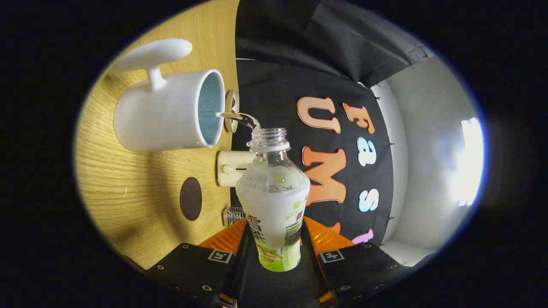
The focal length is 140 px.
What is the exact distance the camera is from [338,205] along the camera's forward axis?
28.07 inches

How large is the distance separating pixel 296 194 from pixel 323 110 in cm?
88.7

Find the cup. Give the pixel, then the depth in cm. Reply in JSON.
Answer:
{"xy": [167, 113], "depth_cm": 5.8}

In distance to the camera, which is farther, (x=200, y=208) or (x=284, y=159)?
(x=200, y=208)

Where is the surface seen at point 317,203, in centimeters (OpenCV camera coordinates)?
(21.1, 26.7, 68.3)

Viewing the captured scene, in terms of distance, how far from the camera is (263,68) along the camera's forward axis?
81.7cm

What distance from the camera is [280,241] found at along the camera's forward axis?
10.5cm

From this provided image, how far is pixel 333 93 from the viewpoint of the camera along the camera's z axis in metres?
0.91

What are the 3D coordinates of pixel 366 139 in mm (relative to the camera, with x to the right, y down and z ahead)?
(661, -169, 889)

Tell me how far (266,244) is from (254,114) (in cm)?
73.7

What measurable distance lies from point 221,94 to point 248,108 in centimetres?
67.5

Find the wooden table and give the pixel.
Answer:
(128, 205)

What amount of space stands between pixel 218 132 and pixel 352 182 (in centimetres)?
85.2

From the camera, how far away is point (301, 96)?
0.82 meters

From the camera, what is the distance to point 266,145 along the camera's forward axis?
93mm

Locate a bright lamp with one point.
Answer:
[469,160]

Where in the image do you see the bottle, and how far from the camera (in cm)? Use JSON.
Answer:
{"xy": [274, 201], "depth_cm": 8.5}

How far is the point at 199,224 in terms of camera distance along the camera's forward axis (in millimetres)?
226

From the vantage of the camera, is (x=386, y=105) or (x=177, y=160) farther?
(x=386, y=105)

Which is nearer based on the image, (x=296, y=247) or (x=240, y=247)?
(x=240, y=247)

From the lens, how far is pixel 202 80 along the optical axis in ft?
0.20
